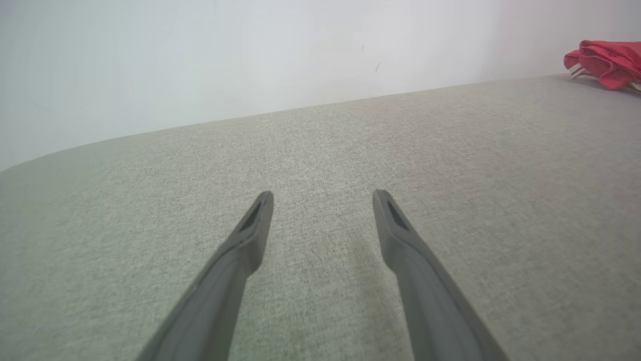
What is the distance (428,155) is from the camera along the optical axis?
0.632 ft

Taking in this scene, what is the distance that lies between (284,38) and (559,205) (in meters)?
0.44

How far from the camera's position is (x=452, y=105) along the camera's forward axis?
0.27 m

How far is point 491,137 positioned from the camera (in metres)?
0.21

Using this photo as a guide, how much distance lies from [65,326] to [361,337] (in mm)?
143

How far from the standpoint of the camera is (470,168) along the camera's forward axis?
178 mm

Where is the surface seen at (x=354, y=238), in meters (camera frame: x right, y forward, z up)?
(0.018, 0.138, -0.027)

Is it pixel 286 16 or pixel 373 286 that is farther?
pixel 286 16

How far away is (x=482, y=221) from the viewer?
0.463 feet

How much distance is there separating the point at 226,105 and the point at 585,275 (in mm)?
508

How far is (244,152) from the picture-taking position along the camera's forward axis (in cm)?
21.8

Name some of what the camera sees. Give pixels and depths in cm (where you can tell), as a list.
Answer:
- garment (608,62)
- pale wall (201,60): 40.5 cm

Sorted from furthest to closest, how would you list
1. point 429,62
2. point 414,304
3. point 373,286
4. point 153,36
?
point 429,62
point 153,36
point 373,286
point 414,304

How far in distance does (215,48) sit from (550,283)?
0.49 meters

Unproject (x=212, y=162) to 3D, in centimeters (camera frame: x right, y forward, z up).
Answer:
(-9.4, 21.0, 2.5)

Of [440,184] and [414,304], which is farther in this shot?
[440,184]

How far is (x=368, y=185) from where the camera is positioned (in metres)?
0.17

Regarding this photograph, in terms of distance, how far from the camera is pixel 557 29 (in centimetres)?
54.5
